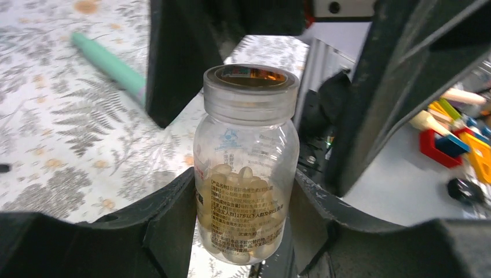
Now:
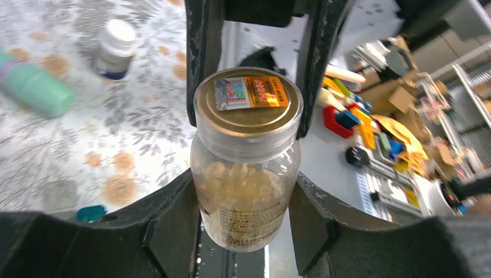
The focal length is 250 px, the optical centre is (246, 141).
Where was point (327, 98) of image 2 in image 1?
[426, 120]
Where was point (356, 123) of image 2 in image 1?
[465, 151]
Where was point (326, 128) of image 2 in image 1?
[422, 154]
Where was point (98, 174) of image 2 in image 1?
hidden
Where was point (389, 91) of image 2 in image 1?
out of view
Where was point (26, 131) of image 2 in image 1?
[149, 134]
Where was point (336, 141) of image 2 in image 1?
[436, 169]
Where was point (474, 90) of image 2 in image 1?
out of view
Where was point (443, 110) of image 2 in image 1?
out of view
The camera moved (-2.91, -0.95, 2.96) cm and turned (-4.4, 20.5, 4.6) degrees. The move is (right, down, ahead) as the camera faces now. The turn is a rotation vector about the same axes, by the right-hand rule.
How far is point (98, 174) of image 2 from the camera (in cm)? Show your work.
In image 1: hidden, so can't triangulate
Depth ~ 32.7 cm
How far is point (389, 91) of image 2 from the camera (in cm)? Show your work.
In image 1: out of view, so can't triangulate
Depth ~ 274.0 cm
